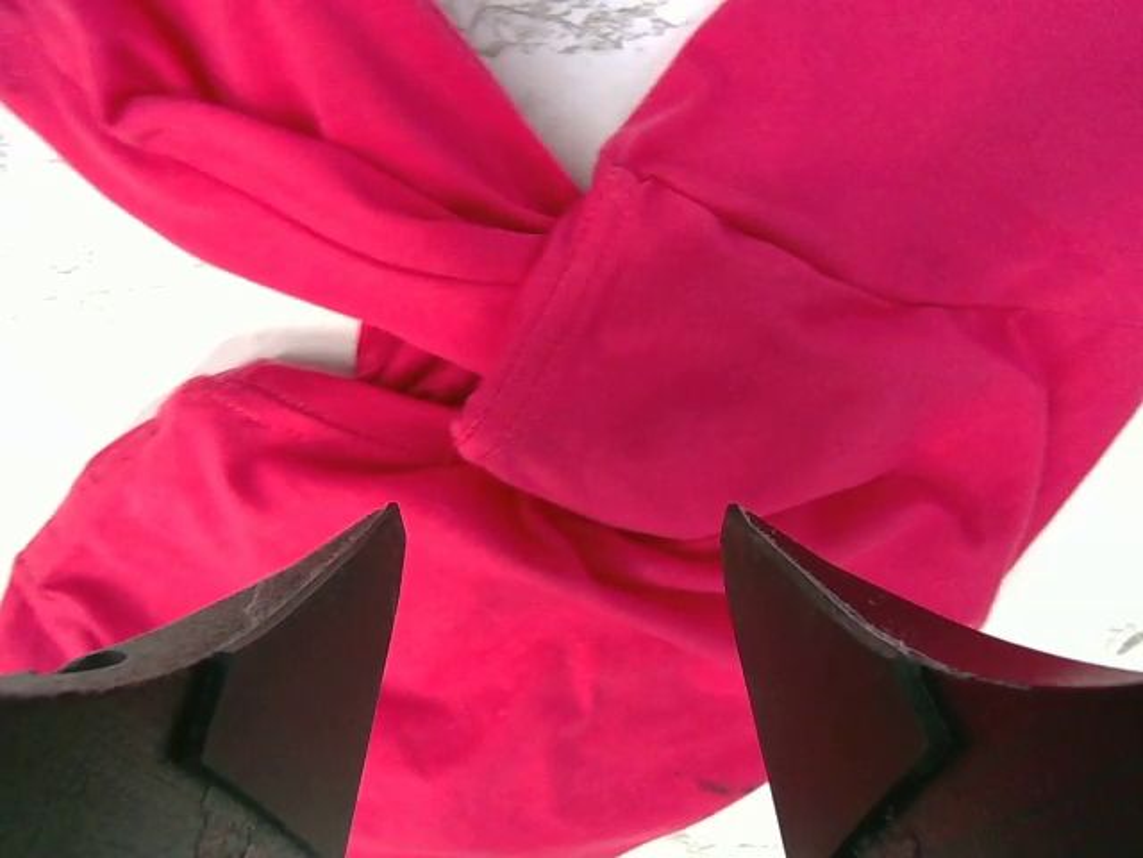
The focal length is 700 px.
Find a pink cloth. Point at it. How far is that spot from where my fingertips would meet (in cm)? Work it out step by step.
Where the fingertips would meet: pixel (559, 528), depth ≈ 14.9 cm
Pink cloth: pixel (834, 302), depth ≈ 19.1 cm
Ahead = object depth - fingertip depth = 19.1 - 14.9 = 4.2 cm
Right of the fingertips ≈ 7.5 cm
Down from the fingertips ≈ -5.6 cm
Total distance = √(ahead² + right² + down²) = √(4.2² + 7.5² + (-5.6)²) = 10.3 cm
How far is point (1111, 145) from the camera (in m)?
0.197
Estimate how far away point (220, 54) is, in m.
0.173
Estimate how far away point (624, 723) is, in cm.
25.2
